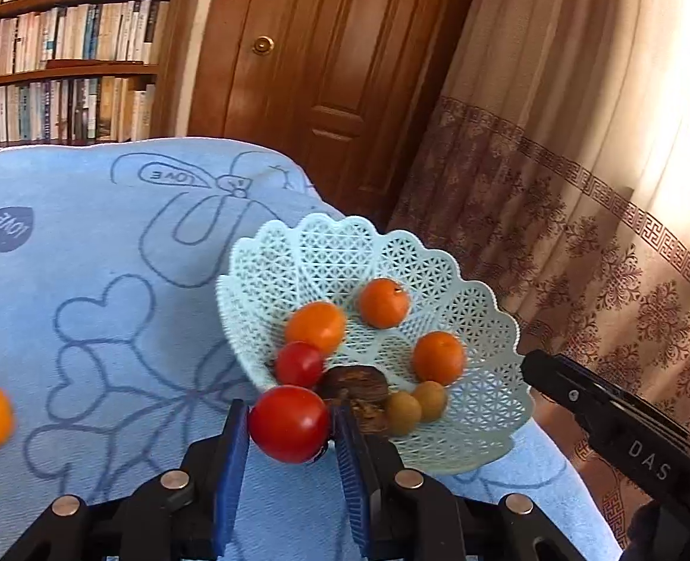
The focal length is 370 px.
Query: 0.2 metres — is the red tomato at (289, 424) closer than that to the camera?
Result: yes
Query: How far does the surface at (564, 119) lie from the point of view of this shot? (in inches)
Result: 30.9 inches
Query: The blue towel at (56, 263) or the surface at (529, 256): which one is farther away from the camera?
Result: the surface at (529, 256)
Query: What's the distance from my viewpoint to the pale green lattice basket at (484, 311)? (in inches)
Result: 11.0 inches
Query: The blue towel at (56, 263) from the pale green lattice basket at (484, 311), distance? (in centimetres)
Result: 33.8 centimetres
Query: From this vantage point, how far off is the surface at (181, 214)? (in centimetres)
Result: 31.3 centimetres
